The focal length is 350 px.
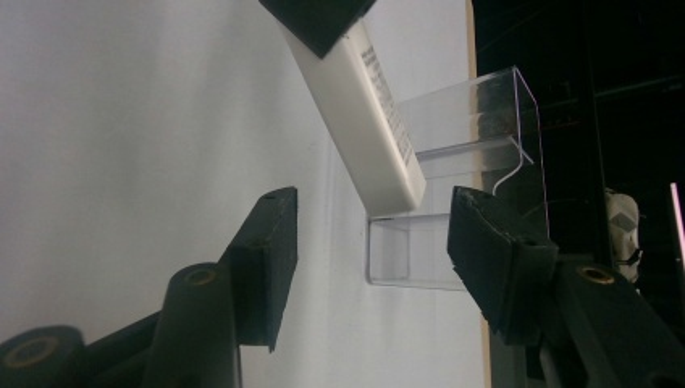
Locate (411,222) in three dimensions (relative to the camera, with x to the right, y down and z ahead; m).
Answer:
(0.044, 0.018, 0.224)

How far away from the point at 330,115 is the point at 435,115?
14.3cm

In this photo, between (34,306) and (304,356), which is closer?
(34,306)

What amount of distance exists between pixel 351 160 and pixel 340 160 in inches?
4.81

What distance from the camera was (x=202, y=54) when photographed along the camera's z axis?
162mm

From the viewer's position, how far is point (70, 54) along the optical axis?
0.12m

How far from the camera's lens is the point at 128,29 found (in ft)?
0.45

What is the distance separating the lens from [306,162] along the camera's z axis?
0.677 ft

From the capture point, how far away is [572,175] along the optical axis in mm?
1508

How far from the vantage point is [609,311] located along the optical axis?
5.5 cm

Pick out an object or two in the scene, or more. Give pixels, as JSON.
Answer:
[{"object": "clear box", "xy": [435, 238]}]

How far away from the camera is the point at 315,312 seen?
0.20 m

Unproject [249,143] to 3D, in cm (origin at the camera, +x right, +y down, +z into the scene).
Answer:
(-4.6, -2.5, 17.6)

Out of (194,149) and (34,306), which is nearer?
(34,306)

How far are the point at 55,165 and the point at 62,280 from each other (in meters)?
0.04

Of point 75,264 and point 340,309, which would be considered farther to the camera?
point 340,309

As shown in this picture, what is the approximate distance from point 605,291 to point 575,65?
1.78 meters

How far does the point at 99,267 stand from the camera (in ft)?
0.39
